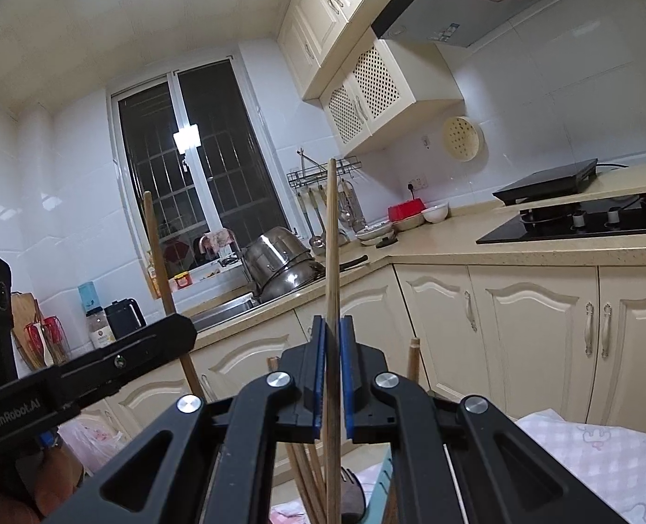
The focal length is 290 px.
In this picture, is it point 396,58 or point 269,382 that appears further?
point 396,58

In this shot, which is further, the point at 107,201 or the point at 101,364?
the point at 107,201

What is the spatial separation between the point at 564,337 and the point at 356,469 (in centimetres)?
96.6

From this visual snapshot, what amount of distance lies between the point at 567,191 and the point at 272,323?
0.99 metres

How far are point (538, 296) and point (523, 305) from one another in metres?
0.06

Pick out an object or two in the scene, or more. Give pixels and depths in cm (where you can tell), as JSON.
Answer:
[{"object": "pink checked tablecloth", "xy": [611, 458]}, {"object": "dark fork", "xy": [348, 480], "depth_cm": 15.1}]

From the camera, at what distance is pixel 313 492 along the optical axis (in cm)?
14.8

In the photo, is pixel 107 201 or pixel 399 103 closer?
pixel 399 103

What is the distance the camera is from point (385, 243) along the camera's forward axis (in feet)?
4.49

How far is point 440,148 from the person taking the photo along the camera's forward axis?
1346mm

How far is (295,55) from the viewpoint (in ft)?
4.63

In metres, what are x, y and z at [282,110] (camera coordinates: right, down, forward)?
(-0.255, -0.921, 1.576)

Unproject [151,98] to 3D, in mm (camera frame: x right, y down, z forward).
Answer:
(-1124, -1041, 1391)

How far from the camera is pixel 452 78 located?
3.386ft

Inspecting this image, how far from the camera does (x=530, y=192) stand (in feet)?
1.96

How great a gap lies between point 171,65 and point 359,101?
129.3cm

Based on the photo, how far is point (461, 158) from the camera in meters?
1.22

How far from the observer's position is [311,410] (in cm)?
6.9
